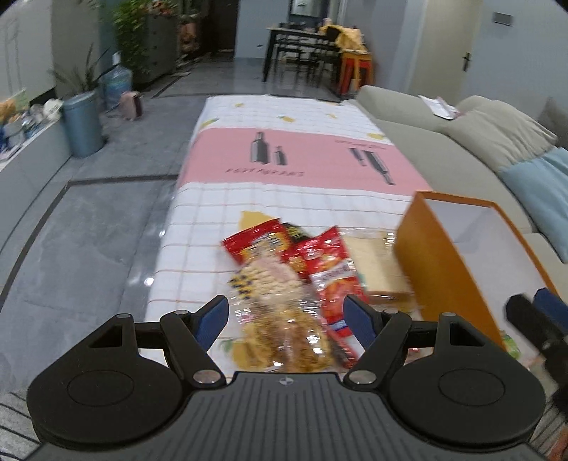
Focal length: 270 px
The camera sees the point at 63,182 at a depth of 1.079m.
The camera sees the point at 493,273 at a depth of 0.376m.
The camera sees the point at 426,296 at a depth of 0.318m.
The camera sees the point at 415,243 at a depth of 0.349m.
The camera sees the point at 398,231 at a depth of 0.395m.
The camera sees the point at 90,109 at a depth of 1.135m.
